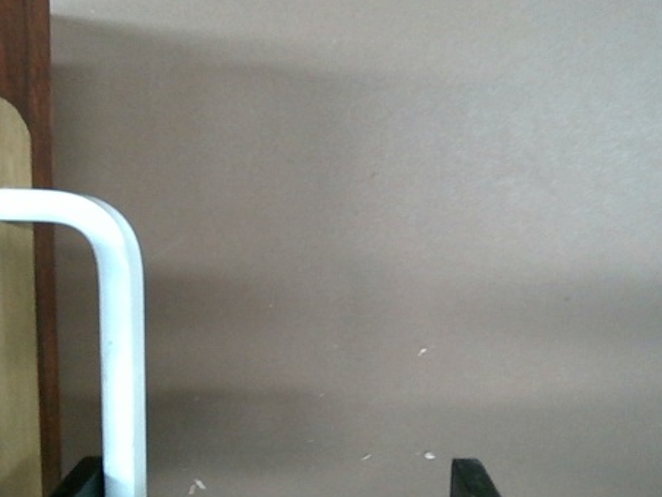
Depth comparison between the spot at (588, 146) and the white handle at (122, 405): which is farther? spot at (588, 146)
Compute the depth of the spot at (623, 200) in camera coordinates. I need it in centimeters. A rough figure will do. 28
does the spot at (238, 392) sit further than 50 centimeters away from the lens No.
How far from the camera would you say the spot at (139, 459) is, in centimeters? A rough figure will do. 14
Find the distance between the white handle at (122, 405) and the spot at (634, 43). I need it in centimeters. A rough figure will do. 28
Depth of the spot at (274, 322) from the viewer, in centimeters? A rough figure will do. 28
